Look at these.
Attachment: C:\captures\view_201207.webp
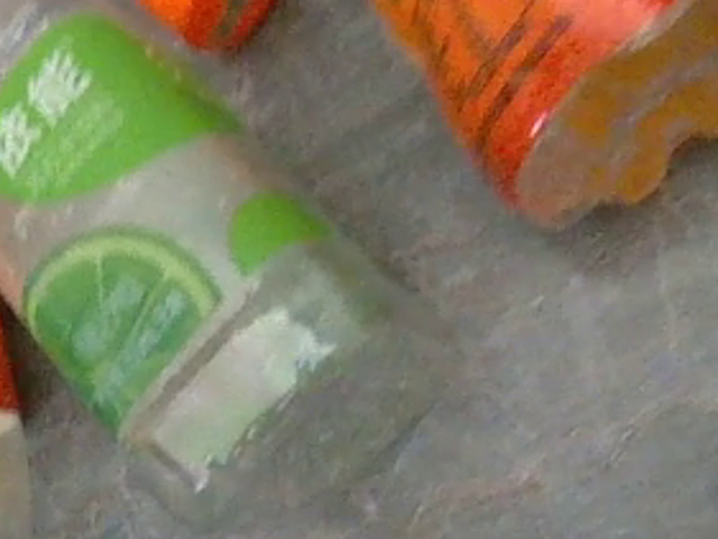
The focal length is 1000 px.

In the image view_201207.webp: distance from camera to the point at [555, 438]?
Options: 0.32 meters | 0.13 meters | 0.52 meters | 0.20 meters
0.20 meters
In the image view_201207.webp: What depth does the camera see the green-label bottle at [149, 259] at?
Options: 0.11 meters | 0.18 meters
0.18 meters
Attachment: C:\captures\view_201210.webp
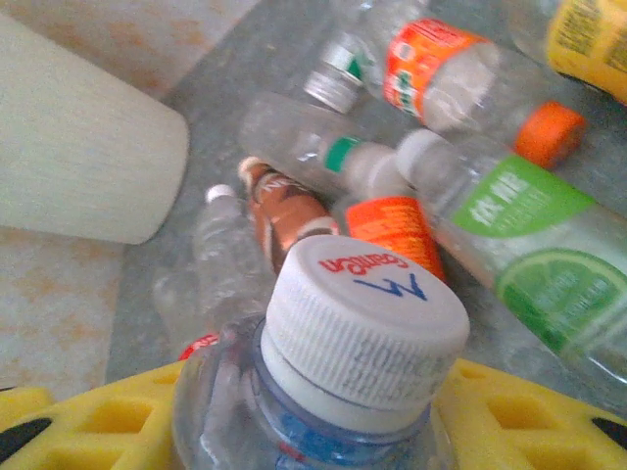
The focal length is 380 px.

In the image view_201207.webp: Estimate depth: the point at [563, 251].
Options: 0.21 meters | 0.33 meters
0.21 meters
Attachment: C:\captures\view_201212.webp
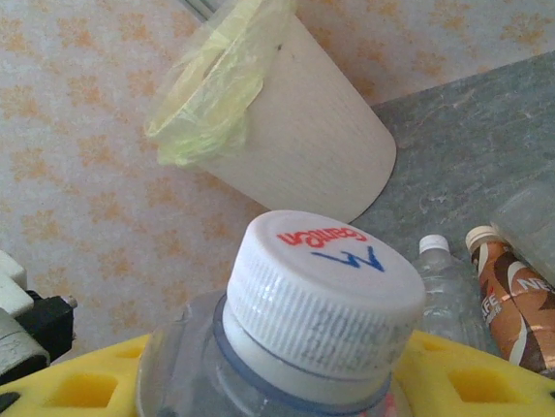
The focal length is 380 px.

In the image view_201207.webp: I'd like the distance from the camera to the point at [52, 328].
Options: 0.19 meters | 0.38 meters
0.19 meters
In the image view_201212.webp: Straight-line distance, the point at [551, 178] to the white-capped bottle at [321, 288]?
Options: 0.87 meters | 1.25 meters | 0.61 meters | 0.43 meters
0.43 meters
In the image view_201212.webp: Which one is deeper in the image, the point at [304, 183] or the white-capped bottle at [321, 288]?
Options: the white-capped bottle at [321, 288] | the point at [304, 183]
the point at [304, 183]
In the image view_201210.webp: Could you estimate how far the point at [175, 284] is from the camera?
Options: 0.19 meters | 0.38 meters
0.38 meters
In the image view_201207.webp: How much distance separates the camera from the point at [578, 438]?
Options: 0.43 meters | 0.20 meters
0.20 meters
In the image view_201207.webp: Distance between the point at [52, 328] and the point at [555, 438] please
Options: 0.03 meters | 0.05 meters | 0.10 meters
0.10 meters
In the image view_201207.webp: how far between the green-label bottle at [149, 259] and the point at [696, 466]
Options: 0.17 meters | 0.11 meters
0.11 meters
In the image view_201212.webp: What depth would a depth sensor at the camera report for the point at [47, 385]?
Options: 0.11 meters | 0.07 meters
0.07 meters
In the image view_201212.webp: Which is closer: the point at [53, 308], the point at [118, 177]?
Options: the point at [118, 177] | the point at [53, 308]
the point at [53, 308]
